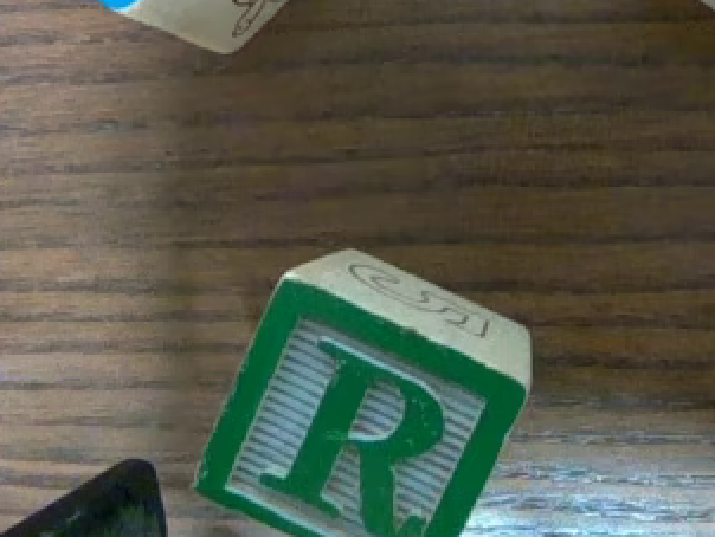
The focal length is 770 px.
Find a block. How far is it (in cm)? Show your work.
Position in the image: (372, 410)
Edges: (247, 357), (490, 468)
Apparent size = sqrt((490 - 247)**2 + (468 - 357)**2) = 267 px
Real size ~ 2.9 cm
Depth = focal length * real size / apparent size = 770 * 2.9 / 267 = 8.4 cm
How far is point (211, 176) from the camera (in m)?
0.12
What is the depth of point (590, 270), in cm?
11.1
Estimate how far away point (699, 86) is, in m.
0.11
